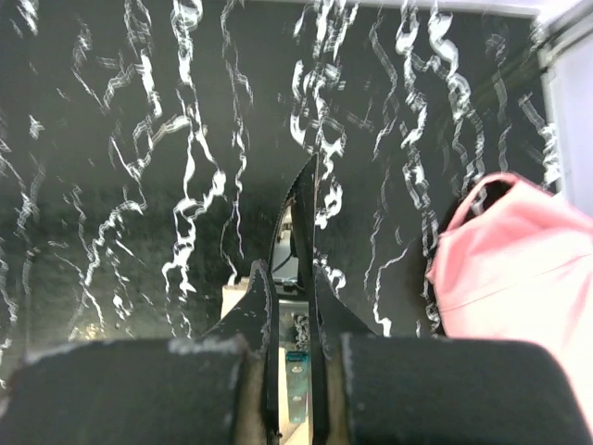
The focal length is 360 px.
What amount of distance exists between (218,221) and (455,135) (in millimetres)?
252

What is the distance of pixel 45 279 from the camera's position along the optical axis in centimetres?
29.5

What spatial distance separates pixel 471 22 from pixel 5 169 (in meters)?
0.470

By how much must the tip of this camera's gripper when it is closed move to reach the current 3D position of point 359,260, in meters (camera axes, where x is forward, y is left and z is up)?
(0.191, -0.057, -0.012)

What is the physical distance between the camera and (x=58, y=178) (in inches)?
11.95

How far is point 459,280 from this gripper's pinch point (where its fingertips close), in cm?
20.4

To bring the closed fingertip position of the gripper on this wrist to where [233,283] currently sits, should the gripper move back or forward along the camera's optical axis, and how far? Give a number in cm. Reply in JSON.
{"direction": "forward", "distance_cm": 17.0}

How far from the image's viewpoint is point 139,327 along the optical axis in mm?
303

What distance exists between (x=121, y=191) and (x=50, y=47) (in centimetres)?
14.1

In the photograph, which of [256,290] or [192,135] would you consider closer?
[256,290]

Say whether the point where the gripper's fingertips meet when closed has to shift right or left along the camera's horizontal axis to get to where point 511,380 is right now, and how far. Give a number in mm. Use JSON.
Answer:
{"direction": "right", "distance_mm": 20}

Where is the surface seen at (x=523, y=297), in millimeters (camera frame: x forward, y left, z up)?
(275, -171, -54)

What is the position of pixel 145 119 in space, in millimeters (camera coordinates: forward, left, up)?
(320, 137, 95)

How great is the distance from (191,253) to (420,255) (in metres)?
0.213

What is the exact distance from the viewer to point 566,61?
41.1 cm

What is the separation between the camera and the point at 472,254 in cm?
30.2

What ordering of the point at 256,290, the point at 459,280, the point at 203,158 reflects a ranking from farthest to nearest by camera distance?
the point at 203,158, the point at 459,280, the point at 256,290

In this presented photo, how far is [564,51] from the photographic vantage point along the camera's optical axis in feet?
1.349

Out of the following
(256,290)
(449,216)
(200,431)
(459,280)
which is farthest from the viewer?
(449,216)

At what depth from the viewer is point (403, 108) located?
0.362 meters

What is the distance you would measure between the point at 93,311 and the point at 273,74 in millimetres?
264

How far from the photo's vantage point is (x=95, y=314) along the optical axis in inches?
11.74

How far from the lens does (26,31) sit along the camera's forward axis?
0.311 metres

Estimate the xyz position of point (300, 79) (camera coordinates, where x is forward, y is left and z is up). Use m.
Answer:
(0.348, 0.000, 0.141)

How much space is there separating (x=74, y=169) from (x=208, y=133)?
117mm

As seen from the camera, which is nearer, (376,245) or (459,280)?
(459,280)

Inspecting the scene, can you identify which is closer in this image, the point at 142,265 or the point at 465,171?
the point at 142,265
